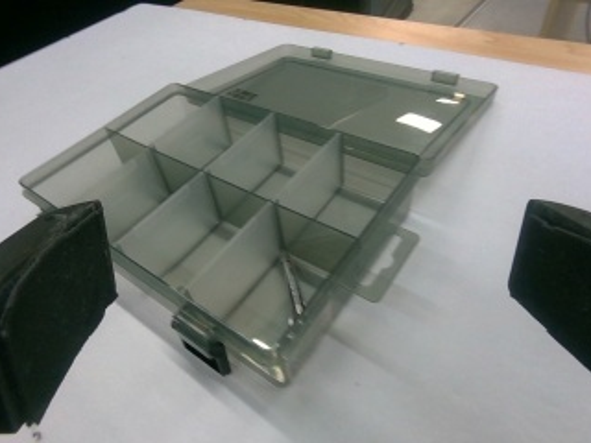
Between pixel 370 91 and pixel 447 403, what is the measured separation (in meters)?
0.241

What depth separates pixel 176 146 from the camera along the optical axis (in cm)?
25.9

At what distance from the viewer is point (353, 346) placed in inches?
7.41

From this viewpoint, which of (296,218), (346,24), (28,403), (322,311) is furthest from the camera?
(346,24)

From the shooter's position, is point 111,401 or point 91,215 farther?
point 111,401

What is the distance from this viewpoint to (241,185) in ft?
0.825

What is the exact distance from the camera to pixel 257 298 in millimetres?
209

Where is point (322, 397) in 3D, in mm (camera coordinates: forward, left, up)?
(174, -12, -76)

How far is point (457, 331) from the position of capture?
0.617ft

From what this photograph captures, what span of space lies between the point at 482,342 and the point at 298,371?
0.277ft

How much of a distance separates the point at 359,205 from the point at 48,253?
19.9cm

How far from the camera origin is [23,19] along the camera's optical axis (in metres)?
0.559

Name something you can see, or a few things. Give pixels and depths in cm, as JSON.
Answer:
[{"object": "thin metal pin", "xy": [292, 281], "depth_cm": 21.4}, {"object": "small black latch", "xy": [202, 349], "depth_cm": 16.6}]

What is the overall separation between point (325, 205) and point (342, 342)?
3.52 inches

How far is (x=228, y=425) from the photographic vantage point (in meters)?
0.169

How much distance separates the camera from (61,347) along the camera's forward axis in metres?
0.069

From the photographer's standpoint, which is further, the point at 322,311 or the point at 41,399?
the point at 322,311

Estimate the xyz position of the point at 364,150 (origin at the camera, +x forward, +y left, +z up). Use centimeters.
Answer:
(23.2, -4.0, 4.1)
